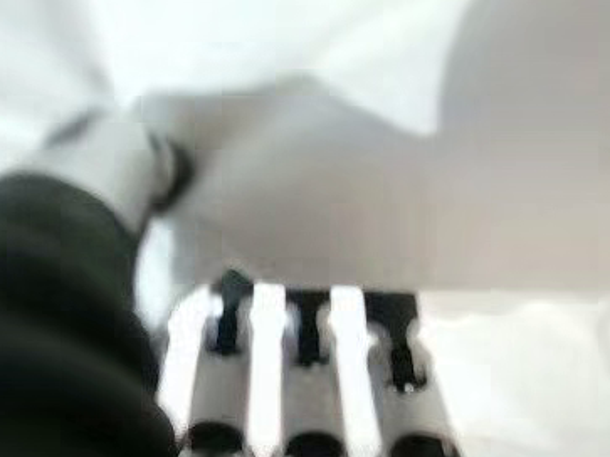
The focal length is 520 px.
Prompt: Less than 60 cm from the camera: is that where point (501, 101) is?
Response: yes

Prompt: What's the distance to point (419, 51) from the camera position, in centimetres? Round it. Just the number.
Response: 23

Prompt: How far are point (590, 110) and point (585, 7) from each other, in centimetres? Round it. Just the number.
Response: 4

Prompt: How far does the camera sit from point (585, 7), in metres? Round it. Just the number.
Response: 0.21

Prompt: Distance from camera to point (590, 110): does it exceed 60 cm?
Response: no

